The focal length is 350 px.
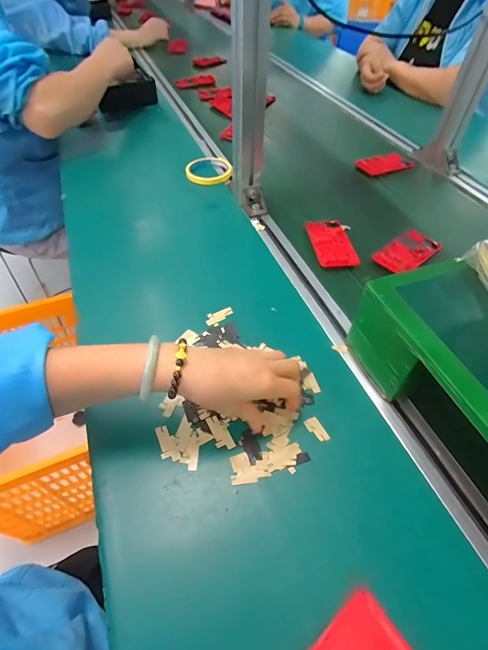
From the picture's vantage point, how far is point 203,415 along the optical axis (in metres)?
0.378

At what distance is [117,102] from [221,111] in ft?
0.843

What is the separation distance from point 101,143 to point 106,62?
0.171 meters

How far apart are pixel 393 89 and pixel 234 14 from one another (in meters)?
0.789

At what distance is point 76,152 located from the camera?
74.0cm

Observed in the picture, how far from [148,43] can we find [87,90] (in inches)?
28.20

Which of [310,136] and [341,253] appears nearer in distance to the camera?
[341,253]

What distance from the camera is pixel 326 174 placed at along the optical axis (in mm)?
1477

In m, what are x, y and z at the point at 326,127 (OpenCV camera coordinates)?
(0.323, -0.778, 1.371)

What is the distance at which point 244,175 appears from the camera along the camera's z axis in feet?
1.935

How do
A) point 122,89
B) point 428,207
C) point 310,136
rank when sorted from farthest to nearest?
point 310,136 → point 122,89 → point 428,207

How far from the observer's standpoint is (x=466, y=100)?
65.3cm

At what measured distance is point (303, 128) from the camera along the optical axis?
54.84 inches

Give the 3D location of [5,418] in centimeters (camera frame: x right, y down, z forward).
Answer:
(-19.4, 7.6, 28.5)

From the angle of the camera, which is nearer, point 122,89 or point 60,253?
point 122,89

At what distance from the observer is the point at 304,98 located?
4.301ft

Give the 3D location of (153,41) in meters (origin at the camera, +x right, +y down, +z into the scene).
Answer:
(-0.328, -1.031, 1.268)

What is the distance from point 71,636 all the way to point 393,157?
889mm

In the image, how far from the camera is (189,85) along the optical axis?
1.034 meters

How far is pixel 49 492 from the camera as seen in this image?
2.506ft

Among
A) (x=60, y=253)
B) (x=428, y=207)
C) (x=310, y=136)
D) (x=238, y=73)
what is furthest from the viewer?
(x=310, y=136)

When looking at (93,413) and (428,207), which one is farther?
(428,207)

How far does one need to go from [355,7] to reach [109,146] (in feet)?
7.079
